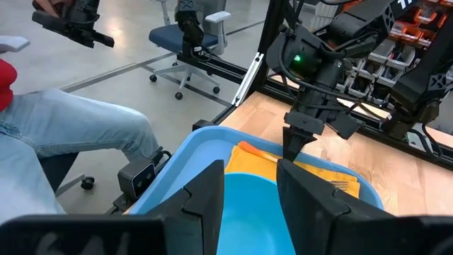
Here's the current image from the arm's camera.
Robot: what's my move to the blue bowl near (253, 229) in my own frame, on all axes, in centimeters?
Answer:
About 2.2 centimeters to the right, 16.3 centimeters down and 12.8 centimeters forward.
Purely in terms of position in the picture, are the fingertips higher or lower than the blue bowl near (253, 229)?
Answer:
The fingertips are higher in the picture.
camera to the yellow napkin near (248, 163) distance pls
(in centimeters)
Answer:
It's roughly 41.7 centimeters from the lens.
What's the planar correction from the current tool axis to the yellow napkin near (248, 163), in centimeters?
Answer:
To center the yellow napkin near (248, 163) on the tool axis, the gripper moves 2.5 centimeters to the right and 14.9 centimeters down.
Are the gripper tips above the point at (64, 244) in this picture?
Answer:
Yes.
